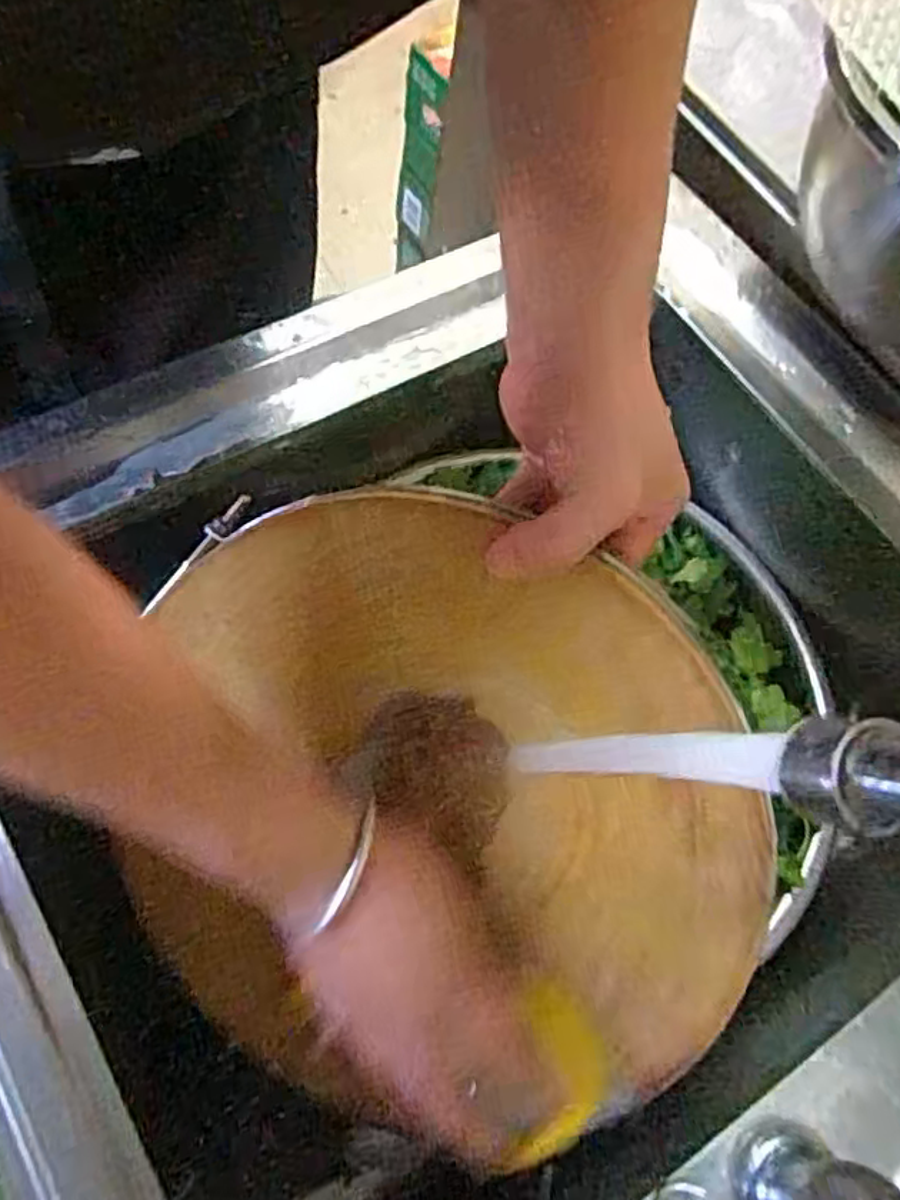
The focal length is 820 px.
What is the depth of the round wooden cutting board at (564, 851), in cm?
38.0
